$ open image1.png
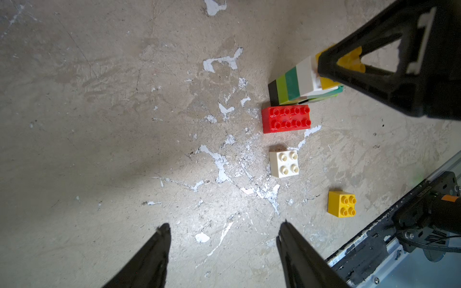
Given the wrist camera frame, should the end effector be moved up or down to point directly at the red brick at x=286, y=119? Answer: Up.
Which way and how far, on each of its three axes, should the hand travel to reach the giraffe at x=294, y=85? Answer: 74 millimeters to the right; 58 millimeters up; 124 millimeters forward.
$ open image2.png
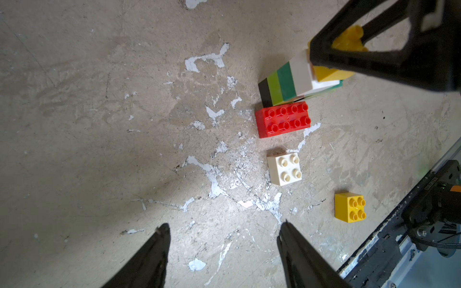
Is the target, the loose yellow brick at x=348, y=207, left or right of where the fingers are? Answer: Right.
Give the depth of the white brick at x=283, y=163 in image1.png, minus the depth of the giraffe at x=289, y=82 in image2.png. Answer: 54 millimeters.
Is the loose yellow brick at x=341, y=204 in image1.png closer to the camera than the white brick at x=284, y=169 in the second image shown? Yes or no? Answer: No.
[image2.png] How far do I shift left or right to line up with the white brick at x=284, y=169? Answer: 65 millimeters to the right.
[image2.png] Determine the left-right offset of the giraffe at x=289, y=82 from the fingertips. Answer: 60 millimeters to the right.
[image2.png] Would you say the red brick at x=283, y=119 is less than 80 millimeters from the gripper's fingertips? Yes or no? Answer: No.
